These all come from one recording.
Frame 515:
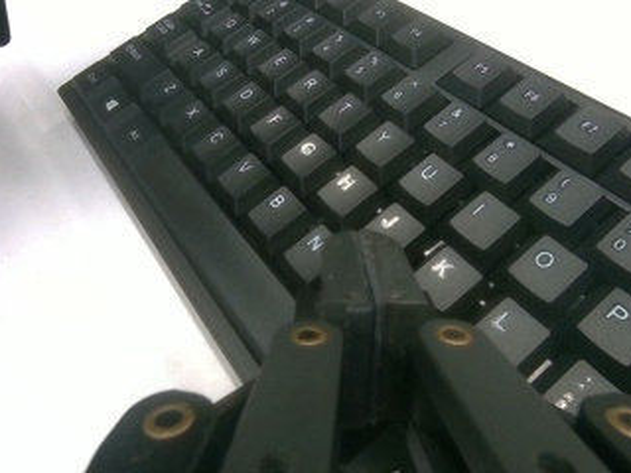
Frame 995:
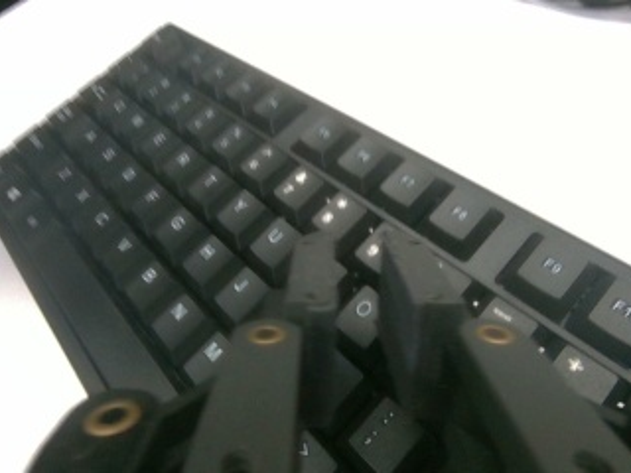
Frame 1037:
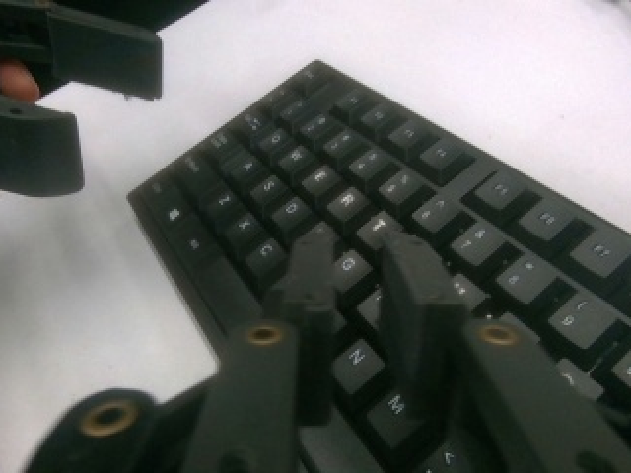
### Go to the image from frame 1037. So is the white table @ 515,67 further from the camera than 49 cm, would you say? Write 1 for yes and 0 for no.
0

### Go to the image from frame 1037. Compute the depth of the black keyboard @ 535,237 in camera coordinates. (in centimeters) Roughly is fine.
14 cm.

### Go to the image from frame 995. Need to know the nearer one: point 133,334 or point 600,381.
Point 600,381.

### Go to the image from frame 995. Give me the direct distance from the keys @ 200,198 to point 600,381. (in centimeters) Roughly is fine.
13 cm.

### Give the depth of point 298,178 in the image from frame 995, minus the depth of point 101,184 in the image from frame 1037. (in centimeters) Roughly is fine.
-11 cm.

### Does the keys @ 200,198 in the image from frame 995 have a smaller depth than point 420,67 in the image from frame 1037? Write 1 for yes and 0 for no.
1

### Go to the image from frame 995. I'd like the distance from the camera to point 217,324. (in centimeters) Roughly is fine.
13 cm.

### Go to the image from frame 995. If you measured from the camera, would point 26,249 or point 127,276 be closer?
Point 127,276.

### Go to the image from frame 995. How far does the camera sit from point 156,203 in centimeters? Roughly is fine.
16 cm.

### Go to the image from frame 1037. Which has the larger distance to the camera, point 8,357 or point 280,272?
Point 8,357.

